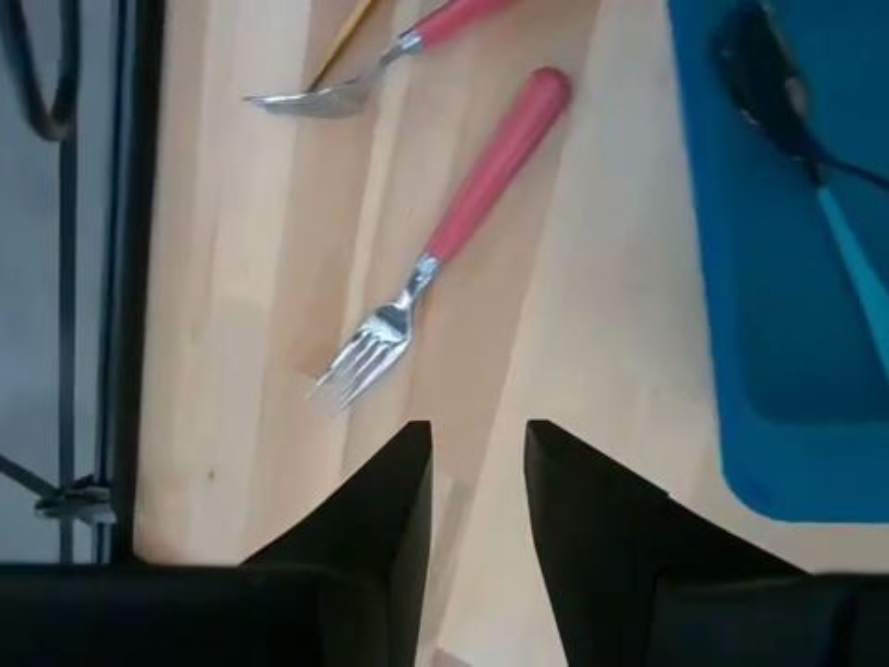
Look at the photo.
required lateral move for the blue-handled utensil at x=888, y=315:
right
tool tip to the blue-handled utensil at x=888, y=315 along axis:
11.3 cm
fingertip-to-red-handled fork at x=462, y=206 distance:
18.7 cm
